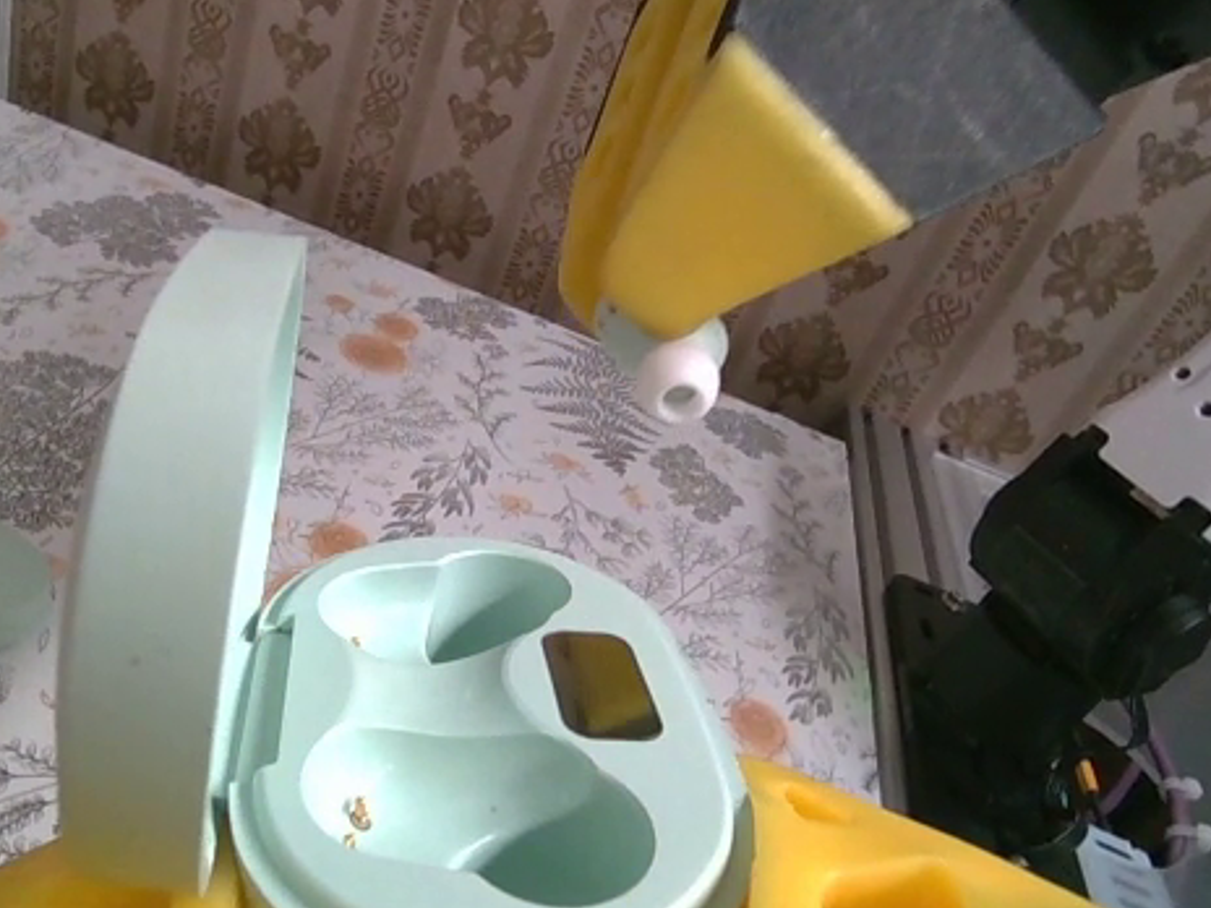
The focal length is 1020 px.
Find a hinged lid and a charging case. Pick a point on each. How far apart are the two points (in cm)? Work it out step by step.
Hinged lid: at (178, 580), depth ~ 5.9 cm
Charging case: at (499, 825), depth ~ 7.9 cm
Gap in the image plane ~ 2.9 cm
Depth gap = 7.9 - 5.9 = 2.0 cm
Total distance = sqrt(gap in the image plane**2 + depth gap**2) = sqrt(2.9**2 + 2.0**2) = 3.5 cm
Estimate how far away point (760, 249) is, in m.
0.14
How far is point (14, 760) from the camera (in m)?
0.33
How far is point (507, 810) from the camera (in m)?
0.08
